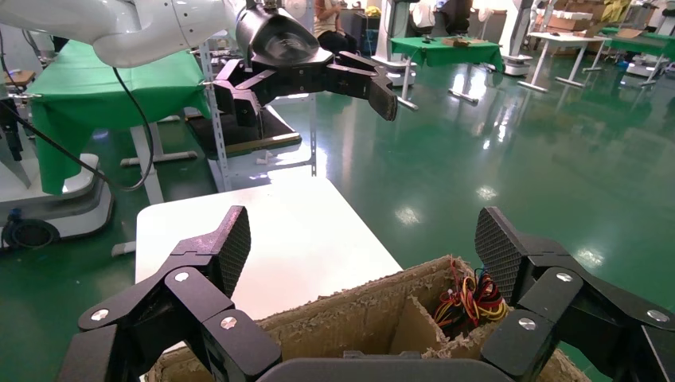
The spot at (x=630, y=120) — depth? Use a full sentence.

From where the picture was taken, the spot at (x=630, y=120) is about 3.8m away.

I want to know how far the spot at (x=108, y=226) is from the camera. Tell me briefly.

The spot at (x=108, y=226) lies at roughly 1.9m from the camera.

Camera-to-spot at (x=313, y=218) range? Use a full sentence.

From where the picture was taken, the spot at (x=313, y=218) is about 1.0m away.

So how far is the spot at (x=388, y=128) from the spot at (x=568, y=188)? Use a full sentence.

The estimated distance from the spot at (x=568, y=188) to the spot at (x=388, y=128) is 1.6m.

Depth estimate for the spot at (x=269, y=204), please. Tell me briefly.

From the lens, the spot at (x=269, y=204) is about 1.0m away.

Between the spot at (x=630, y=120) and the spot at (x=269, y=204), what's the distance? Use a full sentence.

The direct distance between the spot at (x=630, y=120) and the spot at (x=269, y=204) works out to 4.5m.

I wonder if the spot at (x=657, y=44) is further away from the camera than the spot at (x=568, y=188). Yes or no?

yes

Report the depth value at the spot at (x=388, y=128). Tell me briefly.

The spot at (x=388, y=128) appears at a camera distance of 3.3m.

